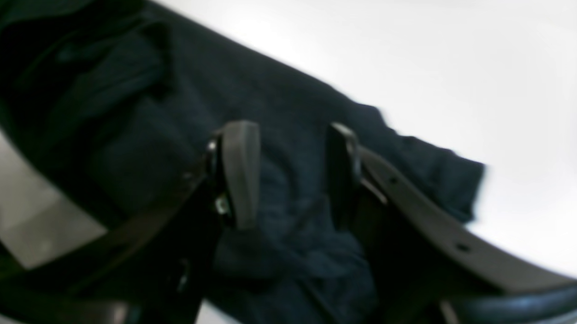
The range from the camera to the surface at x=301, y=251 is 149 millimeters.
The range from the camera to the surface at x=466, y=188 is 170 millimeters.
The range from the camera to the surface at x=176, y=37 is 198 millimeters.
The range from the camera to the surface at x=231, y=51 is 205 millimeters.
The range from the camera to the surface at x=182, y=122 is 176 millimeters.
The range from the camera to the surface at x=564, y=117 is 190 millimeters.
